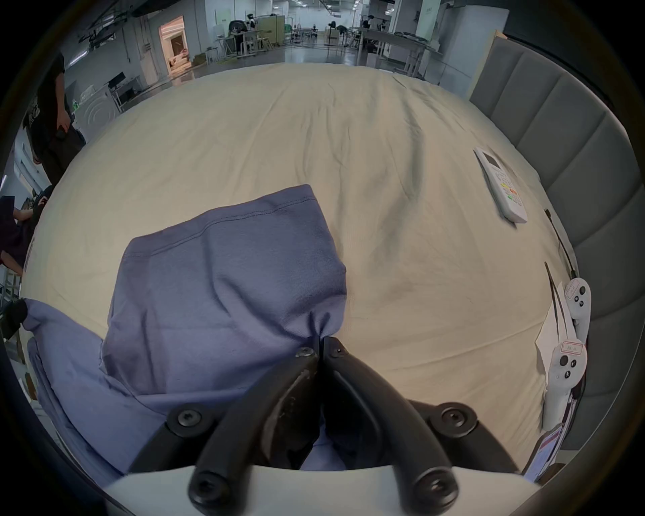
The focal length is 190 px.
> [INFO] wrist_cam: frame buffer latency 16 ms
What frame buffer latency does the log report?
The log reports a frame buffer latency of 16 ms.
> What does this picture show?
A black gripper is over a bed with a cream sheet, near a bluish-purple piece of cloth, with some white handheld devices by a grey padded headboard.
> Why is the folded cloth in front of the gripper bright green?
The cloth isn't green; it's a bluish purple.
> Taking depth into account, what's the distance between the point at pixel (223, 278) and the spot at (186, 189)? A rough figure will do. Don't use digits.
ten centimetres
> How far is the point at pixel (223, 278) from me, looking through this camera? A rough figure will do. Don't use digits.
twelve centimetres
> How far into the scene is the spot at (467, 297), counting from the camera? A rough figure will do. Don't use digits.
twelve centimetres
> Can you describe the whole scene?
A wide-angle view looks across a bed covered with a cream sheet, with a black gripper at the bottom and a bluish-purple cloth beside it. White handheld devices lie on the right near a grey padded headboard. Behind the bed is a large room with desks and chairs, and people are partly visible on the left.
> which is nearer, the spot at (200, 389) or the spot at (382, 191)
the spot at (200, 389)
